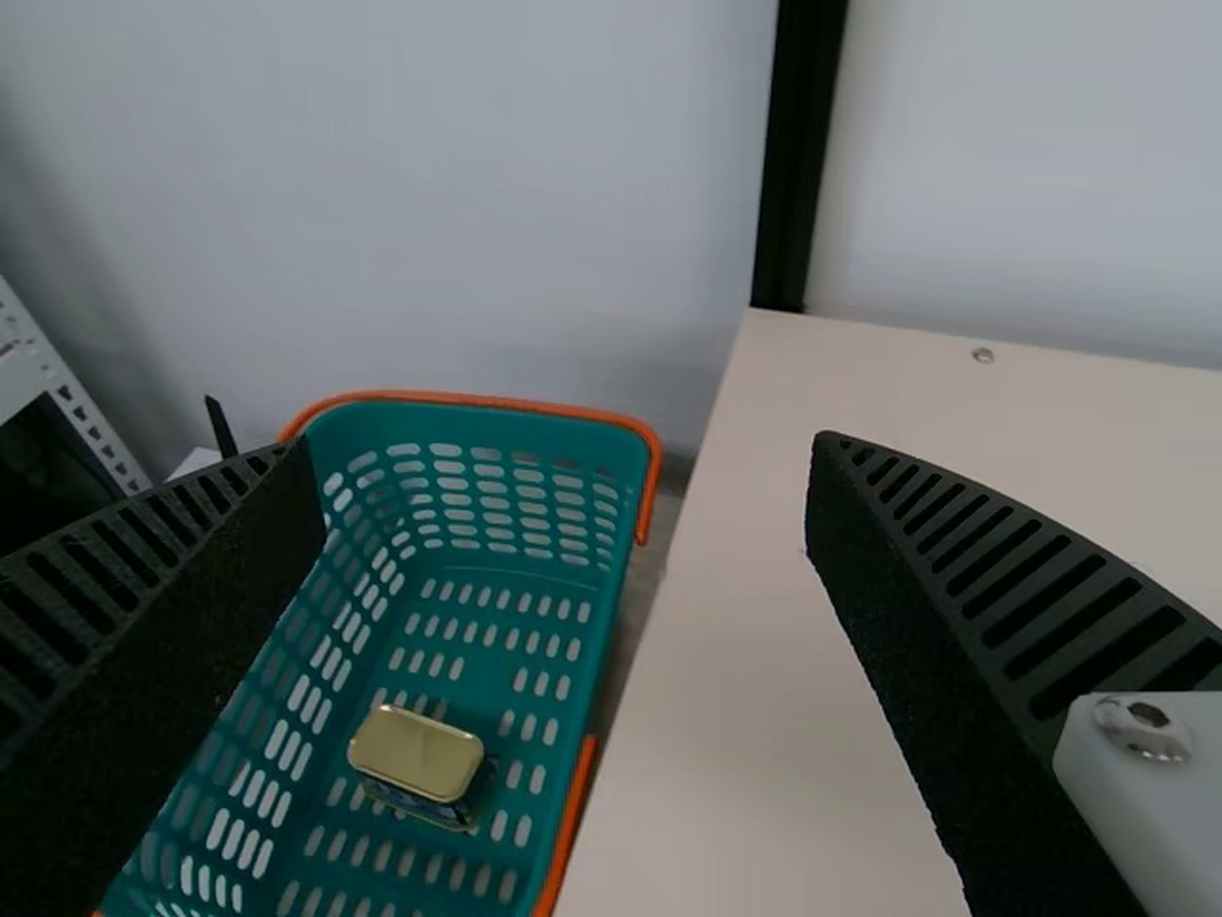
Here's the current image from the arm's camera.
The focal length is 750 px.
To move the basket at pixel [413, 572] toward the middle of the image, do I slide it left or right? Right
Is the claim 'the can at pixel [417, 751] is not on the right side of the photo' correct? Yes
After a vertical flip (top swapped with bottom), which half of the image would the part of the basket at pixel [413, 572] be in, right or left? Left
